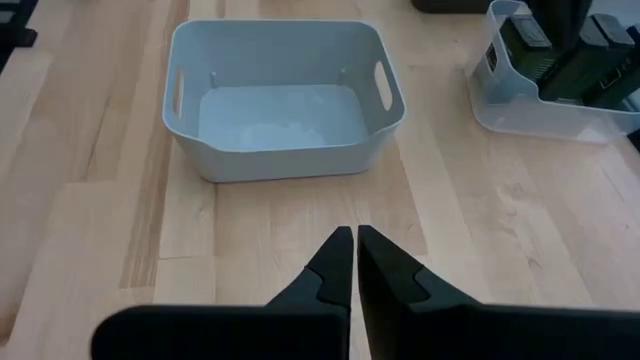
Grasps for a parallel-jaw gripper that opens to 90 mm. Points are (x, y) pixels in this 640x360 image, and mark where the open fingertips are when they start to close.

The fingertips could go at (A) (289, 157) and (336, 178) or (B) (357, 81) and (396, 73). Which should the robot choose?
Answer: B

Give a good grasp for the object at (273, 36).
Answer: [[314, 142], [344, 186]]

